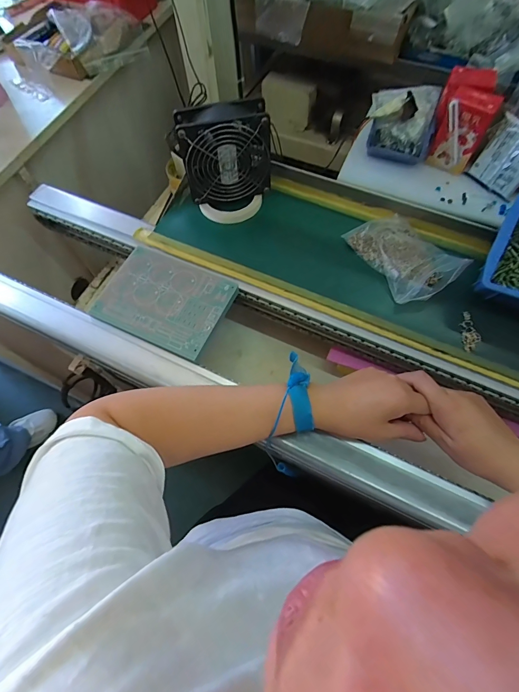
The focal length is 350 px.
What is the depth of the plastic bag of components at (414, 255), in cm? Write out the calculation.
Opposite edges: (365, 222), (429, 299)
Actual size ≈ 13.5 cm
Size in pixels = √((429 − 365)² + (299 − 222)²) = 100 px
Distance from the camera = focal length × actual size / size in pixels = 350 × 13.5 / 100 = 47.2 cm
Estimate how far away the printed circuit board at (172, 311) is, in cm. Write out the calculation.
Opposite edges: (112, 276), (216, 324)
Actual size ≈ 15.6 cm
Size in pixels = √((216 − 112)² + (324 − 276)²) = 115 px
Distance from the camera = focal length × actual size / size in pixels = 350 × 15.6 / 115 = 47.5 cm
